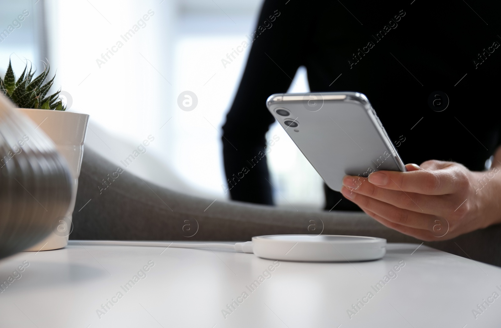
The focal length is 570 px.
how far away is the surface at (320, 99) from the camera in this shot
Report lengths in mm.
379 millimeters
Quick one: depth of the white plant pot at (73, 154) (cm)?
46.3 centimeters
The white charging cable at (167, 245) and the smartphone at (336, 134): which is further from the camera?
The white charging cable
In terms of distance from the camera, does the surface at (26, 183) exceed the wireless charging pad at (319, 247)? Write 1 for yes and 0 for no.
0
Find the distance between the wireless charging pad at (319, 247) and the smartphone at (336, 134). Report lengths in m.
0.084 meters
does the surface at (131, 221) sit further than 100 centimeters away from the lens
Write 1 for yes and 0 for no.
0
